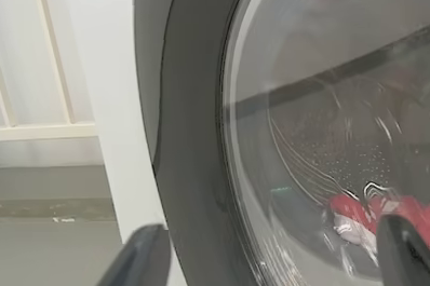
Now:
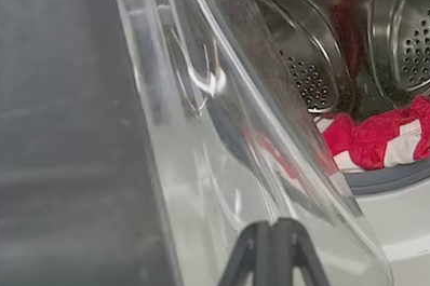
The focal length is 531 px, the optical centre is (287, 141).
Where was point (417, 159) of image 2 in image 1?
out of view
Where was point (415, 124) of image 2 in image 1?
out of view
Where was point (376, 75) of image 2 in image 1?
out of view
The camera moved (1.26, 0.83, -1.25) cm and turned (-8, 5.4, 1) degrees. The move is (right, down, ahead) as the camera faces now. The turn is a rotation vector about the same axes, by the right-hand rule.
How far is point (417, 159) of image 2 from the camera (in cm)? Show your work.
Same point in image 1: out of view, so can't triangulate
Depth ≈ 48.6 cm
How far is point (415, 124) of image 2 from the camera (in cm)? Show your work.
Same point in image 1: out of view, so can't triangulate
Depth ≈ 51.4 cm
